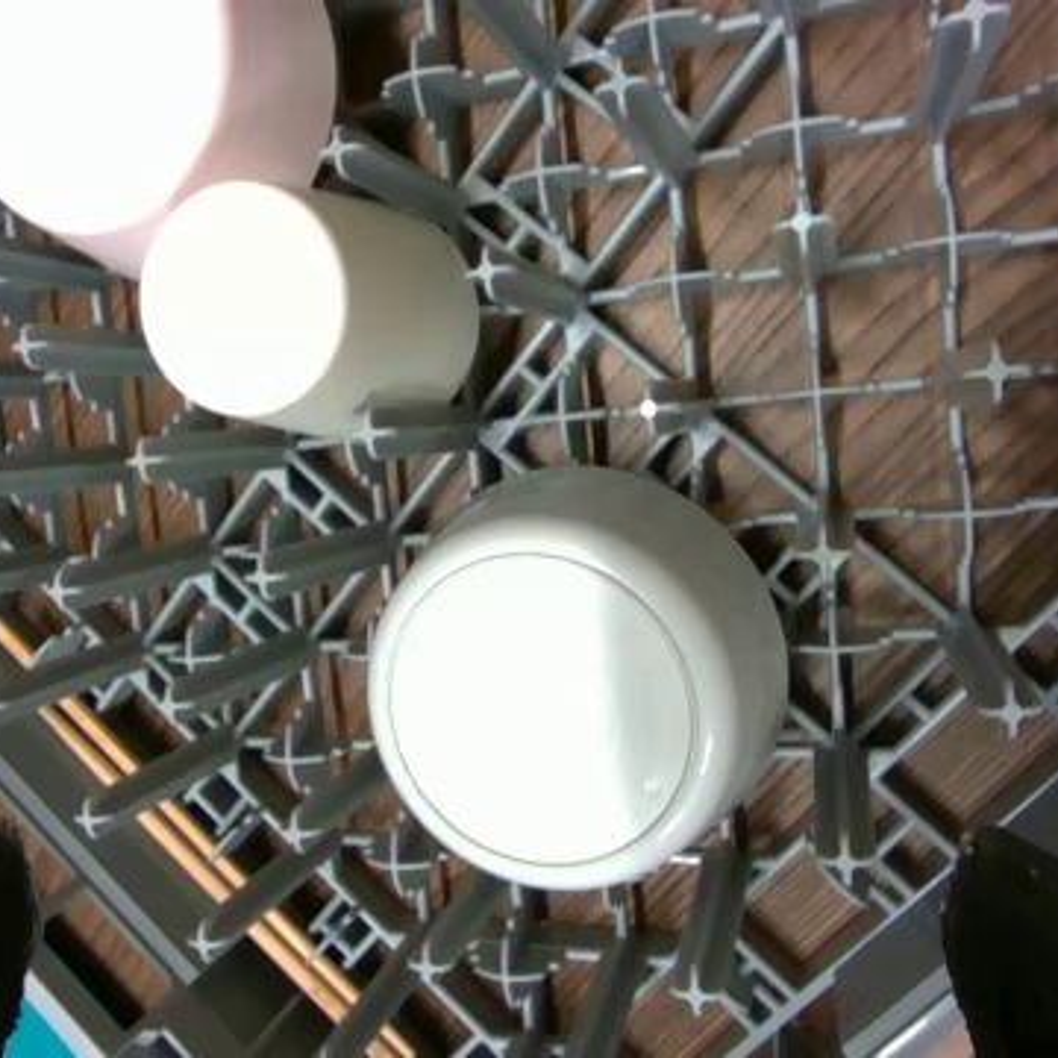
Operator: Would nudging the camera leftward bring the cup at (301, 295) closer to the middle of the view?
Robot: yes
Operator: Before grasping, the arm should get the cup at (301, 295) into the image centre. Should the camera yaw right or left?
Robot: left
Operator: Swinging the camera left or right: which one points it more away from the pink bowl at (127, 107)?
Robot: right
